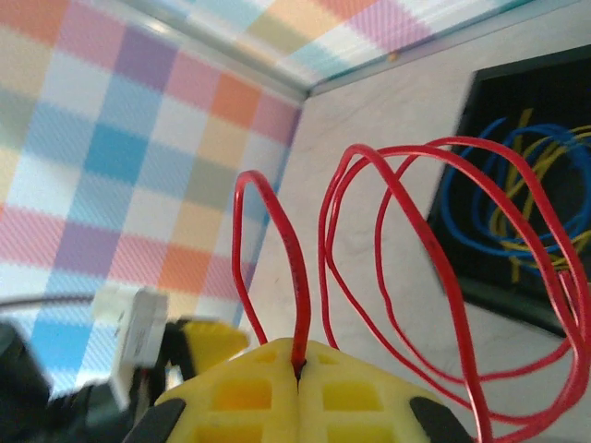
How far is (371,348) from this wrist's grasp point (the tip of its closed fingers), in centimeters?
34.2

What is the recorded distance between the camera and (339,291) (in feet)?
1.575

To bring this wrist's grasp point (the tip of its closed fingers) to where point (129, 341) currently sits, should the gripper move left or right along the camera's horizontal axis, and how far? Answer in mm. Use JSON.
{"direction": "left", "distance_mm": 115}

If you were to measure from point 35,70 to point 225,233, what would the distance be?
0.414 metres

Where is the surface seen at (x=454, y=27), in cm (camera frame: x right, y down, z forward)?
(20.1, -24.0, 44.1)

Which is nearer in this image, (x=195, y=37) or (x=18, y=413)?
(x=18, y=413)

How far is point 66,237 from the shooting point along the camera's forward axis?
0.610m

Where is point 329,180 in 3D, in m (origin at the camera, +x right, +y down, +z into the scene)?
(0.060, -0.067, 0.571)

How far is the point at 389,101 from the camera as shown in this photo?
49.5 centimetres

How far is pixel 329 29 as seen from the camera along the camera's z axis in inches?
20.95

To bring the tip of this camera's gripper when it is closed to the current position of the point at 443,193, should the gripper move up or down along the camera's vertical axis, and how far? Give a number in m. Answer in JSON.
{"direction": "up", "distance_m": 0.058}

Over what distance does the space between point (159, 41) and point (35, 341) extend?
21.99 inches

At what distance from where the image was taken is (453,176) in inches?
11.03

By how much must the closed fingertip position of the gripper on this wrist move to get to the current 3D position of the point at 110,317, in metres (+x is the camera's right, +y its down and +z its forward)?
(-0.136, 0.035, 0.175)

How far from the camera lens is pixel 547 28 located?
0.328 metres

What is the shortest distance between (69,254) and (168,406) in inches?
25.95

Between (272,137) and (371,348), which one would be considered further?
(272,137)

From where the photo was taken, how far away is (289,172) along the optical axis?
0.699 metres

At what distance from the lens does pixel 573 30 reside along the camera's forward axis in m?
0.307

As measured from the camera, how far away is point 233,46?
2.216 ft

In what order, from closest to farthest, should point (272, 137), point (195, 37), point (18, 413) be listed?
point (18, 413)
point (195, 37)
point (272, 137)

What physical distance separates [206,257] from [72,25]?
0.455 meters

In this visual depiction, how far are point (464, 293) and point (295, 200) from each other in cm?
39.4

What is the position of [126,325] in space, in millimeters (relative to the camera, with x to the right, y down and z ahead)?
(-116, 72, 254)

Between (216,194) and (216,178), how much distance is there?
31 mm

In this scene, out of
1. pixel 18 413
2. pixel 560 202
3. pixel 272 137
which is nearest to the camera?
pixel 18 413

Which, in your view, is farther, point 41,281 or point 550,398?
point 41,281
